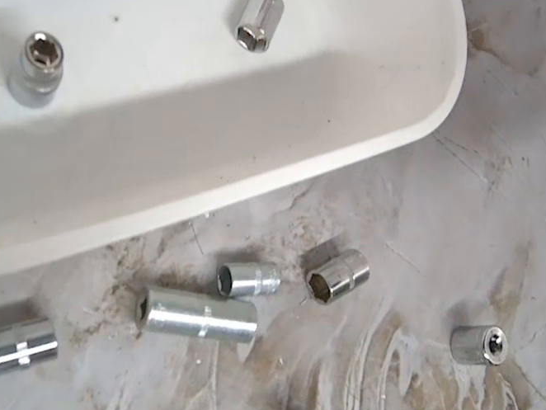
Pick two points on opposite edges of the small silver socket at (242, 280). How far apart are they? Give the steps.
True size ≈ 2.8 cm
Endpoints: (217, 280), (281, 280)
Size in pixels = 281 − 217 = 64 px
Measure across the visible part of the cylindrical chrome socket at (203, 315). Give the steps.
True size ≈ 4.9 cm
Endpoints: (139, 307), (258, 322)
Size in pixels = √((258 − 139)² + (322 − 307)²) = 120 px
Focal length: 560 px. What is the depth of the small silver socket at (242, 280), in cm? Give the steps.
Depth = focal length × true size / size in pixels = 560 × 2.8 / 64 = 24.5 cm
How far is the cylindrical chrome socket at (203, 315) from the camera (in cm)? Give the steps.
Depth = focal length × true size / size in pixels = 560 × 4.9 / 120 = 22.9 cm
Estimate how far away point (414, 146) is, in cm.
30.4
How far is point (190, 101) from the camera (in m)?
0.238
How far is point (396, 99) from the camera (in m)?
0.244
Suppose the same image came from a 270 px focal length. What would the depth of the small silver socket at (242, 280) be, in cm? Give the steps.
Depth = focal length × true size / size in pixels = 270 × 2.8 / 64 = 11.8 cm
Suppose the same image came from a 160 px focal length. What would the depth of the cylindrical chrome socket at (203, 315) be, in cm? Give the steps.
Depth = focal length × true size / size in pixels = 160 × 4.9 / 120 = 6.5 cm
